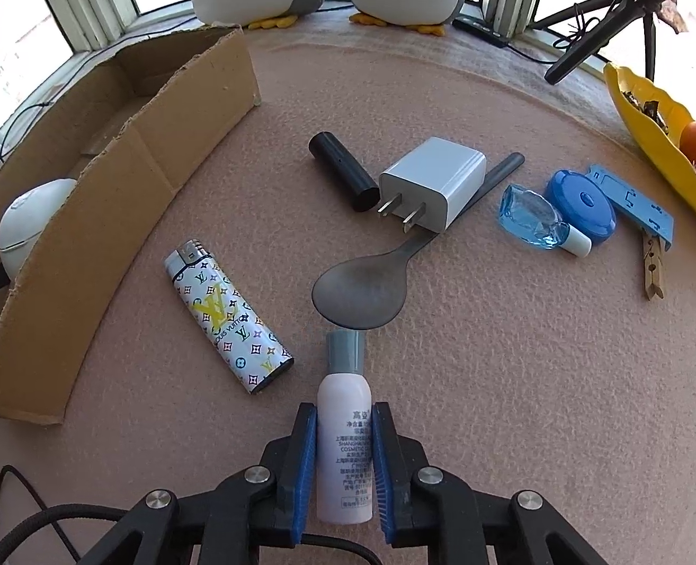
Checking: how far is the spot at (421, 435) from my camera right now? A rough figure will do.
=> About 12 cm.
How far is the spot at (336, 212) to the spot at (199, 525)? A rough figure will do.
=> About 14 cm.
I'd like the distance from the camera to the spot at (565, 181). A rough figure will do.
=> About 16 cm.
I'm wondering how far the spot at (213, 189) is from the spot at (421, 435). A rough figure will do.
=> About 17 cm.
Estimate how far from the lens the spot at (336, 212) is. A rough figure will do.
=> About 16 cm.
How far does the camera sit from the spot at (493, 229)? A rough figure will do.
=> About 16 cm.
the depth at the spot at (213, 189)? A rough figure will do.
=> About 17 cm.
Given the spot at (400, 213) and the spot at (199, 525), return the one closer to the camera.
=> The spot at (199, 525).
